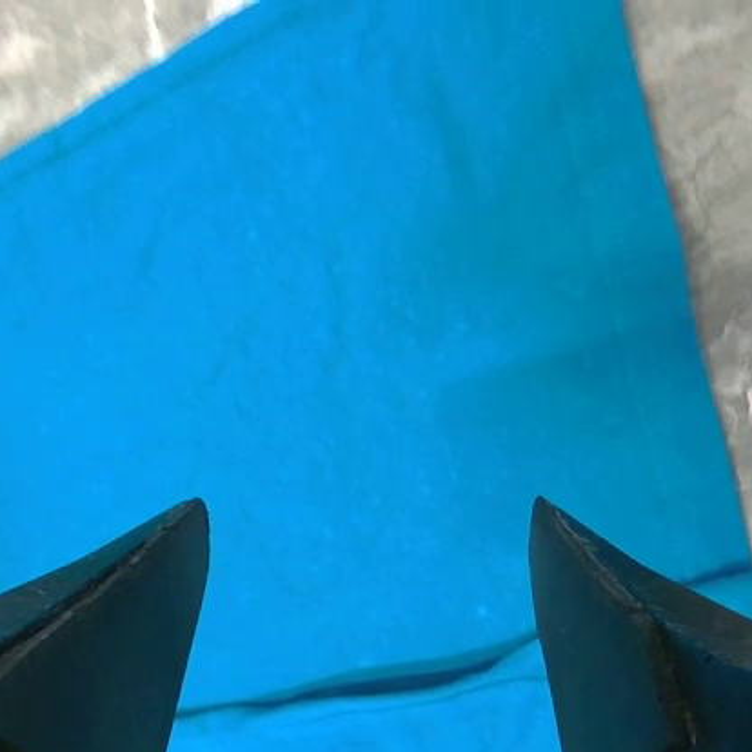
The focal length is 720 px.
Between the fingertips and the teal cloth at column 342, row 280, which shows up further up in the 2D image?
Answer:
The teal cloth at column 342, row 280 is further up in the 2D image.
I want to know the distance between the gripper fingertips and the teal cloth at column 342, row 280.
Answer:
Distance is 0.10 m.
